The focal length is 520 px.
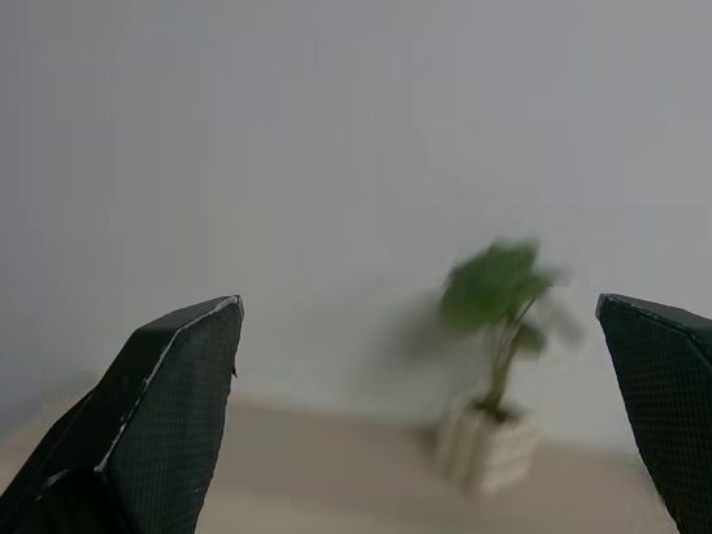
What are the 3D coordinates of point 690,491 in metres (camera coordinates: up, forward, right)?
(-0.033, 0.072, 0.049)

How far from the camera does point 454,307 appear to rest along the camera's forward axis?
535mm

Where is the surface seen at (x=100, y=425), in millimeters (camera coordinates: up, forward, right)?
(-19, 61, -30)

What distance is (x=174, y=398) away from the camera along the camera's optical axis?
2.82 inches

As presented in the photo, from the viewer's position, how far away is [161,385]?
0.068 m

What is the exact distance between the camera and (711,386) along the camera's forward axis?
6.7 centimetres

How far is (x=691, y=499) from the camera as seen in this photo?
0.072 m

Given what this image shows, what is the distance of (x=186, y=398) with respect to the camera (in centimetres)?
7.5

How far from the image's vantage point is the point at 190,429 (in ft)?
0.251

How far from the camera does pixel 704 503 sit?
69 millimetres

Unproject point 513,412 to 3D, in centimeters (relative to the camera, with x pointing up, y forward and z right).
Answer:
(-16.9, 58.8, 18.3)

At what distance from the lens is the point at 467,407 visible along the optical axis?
0.584 meters
